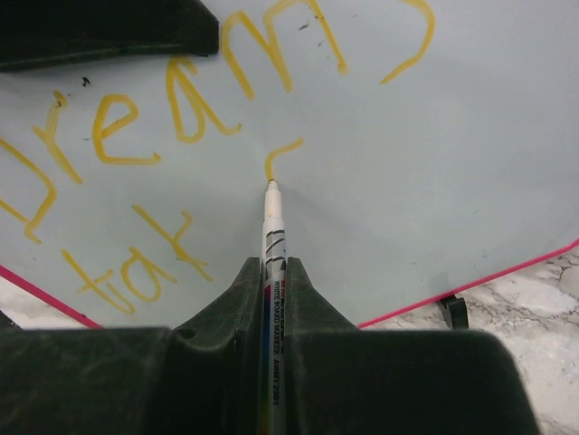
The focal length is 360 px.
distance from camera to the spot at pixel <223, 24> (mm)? The depth of the spot at pixel <223, 24> is 126 millimeters.
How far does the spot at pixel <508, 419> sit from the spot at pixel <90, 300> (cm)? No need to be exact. The spot at pixel <90, 300> and the spot at pixel <508, 419> are 23 centimeters apart.
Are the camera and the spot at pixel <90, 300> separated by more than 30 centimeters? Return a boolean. false
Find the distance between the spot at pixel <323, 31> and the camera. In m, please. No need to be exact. The spot at pixel <323, 31> has a depth from the camera of 0.13 meters.
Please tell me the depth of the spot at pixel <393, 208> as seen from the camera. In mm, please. The distance between the lens and the spot at pixel <393, 208> is 204 millimeters.
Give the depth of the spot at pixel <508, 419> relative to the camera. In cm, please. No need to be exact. The spot at pixel <508, 419> sits 3 centimeters from the camera.
